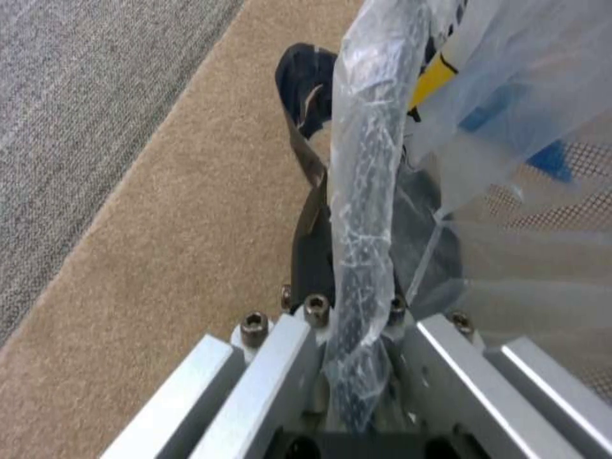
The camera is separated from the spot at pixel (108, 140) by 38.4 cm.
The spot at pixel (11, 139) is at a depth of 37.9 cm.
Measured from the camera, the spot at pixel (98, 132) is 38.7 cm away.
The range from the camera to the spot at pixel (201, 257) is 33.9 cm.
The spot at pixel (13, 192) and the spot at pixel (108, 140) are 11.2 cm apart.
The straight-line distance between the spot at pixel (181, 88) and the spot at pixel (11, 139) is 21.0 cm.
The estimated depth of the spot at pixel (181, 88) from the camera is 41.1 cm.
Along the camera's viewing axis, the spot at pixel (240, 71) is 41.4 cm out.
